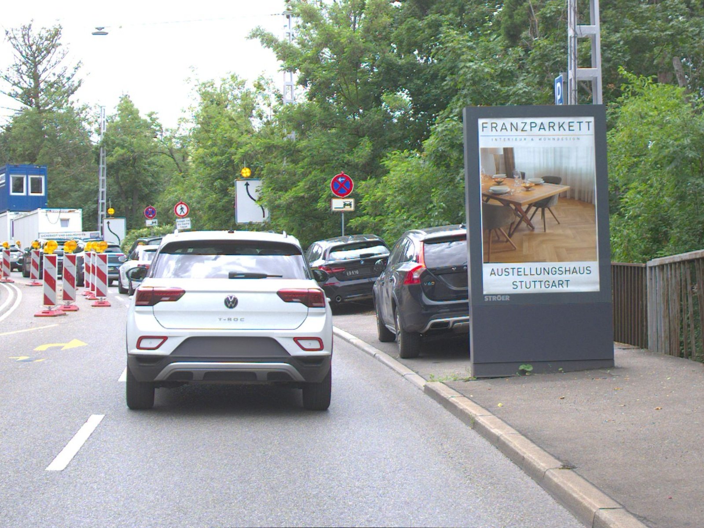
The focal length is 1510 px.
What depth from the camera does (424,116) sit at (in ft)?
165

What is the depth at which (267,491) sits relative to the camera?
9.04 meters

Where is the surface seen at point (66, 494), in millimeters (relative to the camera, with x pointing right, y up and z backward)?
(-1666, -1341, -8797)

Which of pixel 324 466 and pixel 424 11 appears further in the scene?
pixel 424 11

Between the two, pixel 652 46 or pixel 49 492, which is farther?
pixel 652 46

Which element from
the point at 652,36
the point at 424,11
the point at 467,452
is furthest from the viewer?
the point at 424,11

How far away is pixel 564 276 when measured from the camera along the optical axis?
579 inches

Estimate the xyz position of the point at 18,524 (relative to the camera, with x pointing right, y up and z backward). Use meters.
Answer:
(-1.76, -1.36, -7.93)

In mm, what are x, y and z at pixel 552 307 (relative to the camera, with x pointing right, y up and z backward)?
(1948, -422, -14685)

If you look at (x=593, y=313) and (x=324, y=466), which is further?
(x=593, y=313)

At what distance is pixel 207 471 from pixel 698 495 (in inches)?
129

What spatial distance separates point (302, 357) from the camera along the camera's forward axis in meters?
12.0

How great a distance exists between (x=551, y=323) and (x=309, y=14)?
40.1 meters

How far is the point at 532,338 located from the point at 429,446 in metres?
3.85

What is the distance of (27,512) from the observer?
331 inches

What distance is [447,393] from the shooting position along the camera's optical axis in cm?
1414

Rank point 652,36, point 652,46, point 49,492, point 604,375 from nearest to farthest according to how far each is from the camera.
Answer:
point 49,492 → point 604,375 → point 652,36 → point 652,46

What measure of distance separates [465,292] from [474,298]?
131mm

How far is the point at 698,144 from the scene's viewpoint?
72.3ft

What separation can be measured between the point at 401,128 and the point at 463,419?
3267cm

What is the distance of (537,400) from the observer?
1280 centimetres

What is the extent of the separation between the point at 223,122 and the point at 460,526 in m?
58.7

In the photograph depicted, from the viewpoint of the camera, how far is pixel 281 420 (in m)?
12.3
